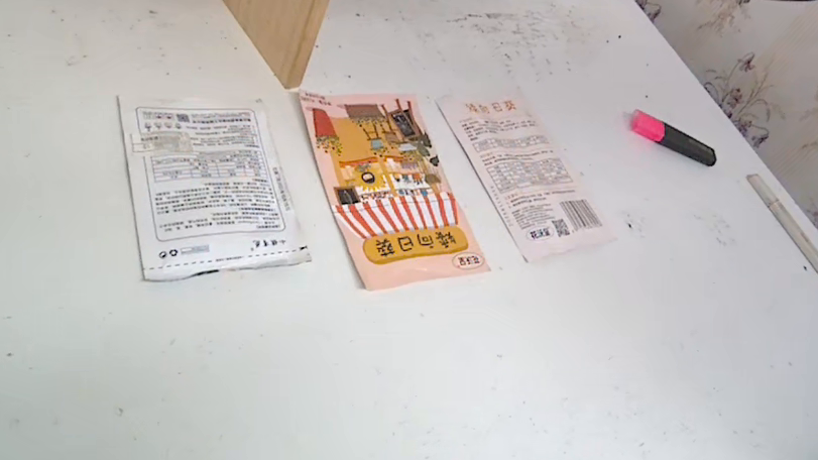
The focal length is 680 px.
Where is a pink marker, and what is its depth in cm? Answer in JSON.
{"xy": [664, 134], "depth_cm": 73.0}
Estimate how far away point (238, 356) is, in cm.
40.8
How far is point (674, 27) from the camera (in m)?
0.983
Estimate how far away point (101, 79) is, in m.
0.486
